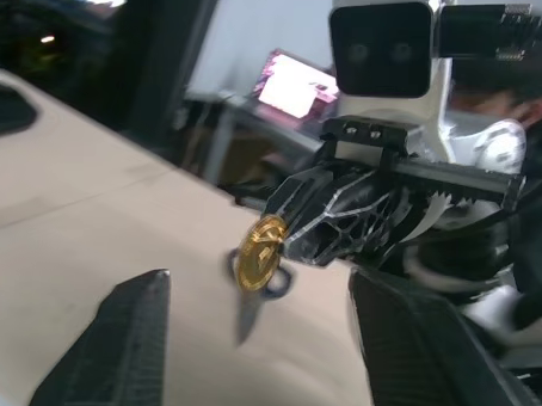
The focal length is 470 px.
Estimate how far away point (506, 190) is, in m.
0.157
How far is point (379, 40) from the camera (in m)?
0.177
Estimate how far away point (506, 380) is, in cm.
6.3
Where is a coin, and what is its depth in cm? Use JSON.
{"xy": [259, 253], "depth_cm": 12.0}
